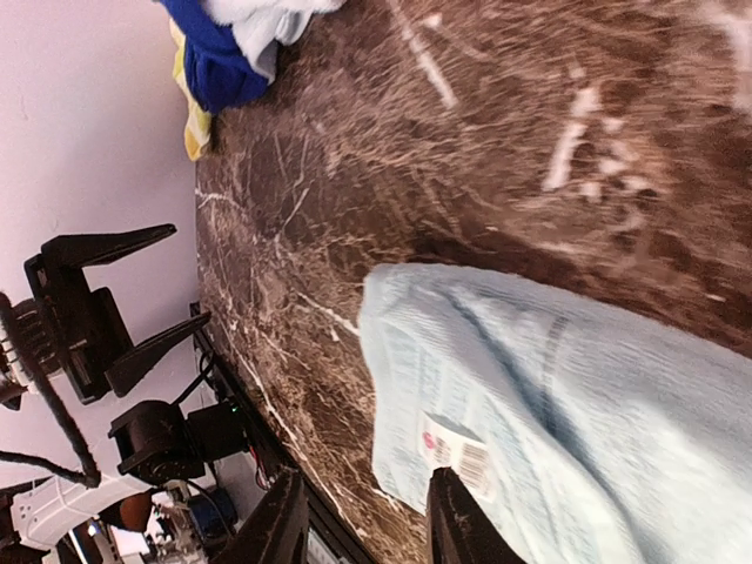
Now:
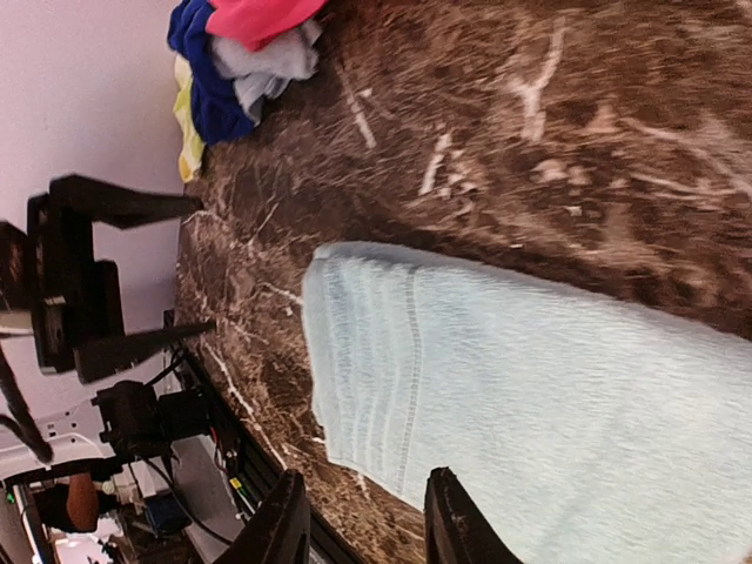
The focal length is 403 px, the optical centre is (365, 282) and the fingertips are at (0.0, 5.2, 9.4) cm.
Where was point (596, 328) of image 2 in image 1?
out of view
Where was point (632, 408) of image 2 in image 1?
out of view
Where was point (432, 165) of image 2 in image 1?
[567, 140]
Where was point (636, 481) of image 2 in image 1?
out of view
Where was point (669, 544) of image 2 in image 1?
out of view
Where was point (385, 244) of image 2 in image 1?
[489, 272]
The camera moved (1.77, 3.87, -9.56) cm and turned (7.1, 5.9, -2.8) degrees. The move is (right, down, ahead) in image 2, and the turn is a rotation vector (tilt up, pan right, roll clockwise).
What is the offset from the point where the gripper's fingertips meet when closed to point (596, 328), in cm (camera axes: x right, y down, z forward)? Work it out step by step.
In image 1: out of view, so can't triangulate
Depth by eye ≈ 14.3 cm
Right of the camera ≈ 9.3 cm
Down from the camera ≈ 1.8 cm
From the fingertips = (right, down, depth) − fingertips = (9.3, 1.8, 14.3) − (0.0, 5.2, 9.4) = (9.3, -3.4, 4.9) cm
Between the fingers? no
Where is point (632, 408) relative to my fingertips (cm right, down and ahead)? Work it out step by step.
In image 1: out of view, so can't triangulate
Depth by eye ≈ 13.1 cm
Right of the camera ≈ 10.7 cm
Down from the camera ≈ 5.0 cm
From the fingertips = (right, down, depth) − fingertips = (10.7, 5.0, 13.1) − (0.0, 5.2, 9.4) = (10.7, -0.2, 3.7) cm
Between the fingers? no
